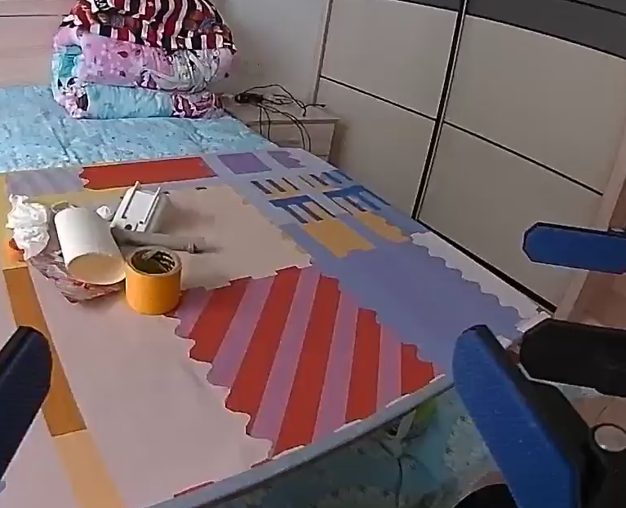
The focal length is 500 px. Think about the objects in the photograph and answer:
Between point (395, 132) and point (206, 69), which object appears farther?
point (395, 132)

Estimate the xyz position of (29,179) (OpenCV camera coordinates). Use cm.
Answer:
(-35.0, -8.6, 54.5)

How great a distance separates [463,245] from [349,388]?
6.210 feet

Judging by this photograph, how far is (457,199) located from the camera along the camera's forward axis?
6.988 feet

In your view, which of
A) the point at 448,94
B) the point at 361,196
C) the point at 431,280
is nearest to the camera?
the point at 431,280

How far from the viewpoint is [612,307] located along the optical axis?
6.394 feet

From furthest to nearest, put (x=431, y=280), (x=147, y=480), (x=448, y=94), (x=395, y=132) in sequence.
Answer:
(x=395, y=132), (x=448, y=94), (x=431, y=280), (x=147, y=480)

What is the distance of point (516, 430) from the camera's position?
94 millimetres

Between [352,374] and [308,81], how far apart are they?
2.47m

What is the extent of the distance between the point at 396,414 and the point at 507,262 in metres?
1.79

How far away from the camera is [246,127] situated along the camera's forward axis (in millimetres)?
1913

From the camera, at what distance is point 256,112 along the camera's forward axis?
217.8 cm

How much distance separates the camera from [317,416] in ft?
1.16

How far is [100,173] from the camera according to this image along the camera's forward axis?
60.2 centimetres

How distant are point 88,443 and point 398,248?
41.7cm

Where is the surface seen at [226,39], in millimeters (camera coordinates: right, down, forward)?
(-327, -833, 1803)

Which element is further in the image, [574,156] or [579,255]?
[574,156]

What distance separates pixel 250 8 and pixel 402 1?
2.433 feet

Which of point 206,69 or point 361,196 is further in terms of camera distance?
point 206,69

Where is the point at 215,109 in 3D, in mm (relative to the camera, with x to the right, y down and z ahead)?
(-386, -577, 1923)

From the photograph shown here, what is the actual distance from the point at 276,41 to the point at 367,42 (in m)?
0.47

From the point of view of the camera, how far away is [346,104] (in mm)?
2509

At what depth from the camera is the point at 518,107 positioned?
1.81 meters
